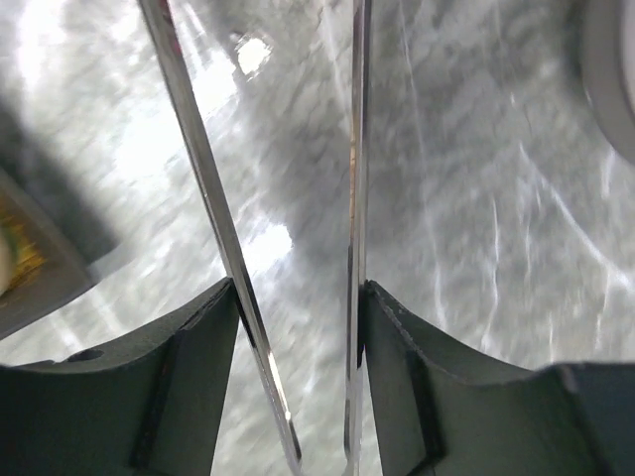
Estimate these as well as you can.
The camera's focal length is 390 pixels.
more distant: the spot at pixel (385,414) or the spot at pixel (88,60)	The spot at pixel (88,60).
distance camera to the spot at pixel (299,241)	188 millimeters.
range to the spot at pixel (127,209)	184 millimeters.
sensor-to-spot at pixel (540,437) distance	38 millimeters.
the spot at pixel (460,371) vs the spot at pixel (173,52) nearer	The spot at pixel (460,371).
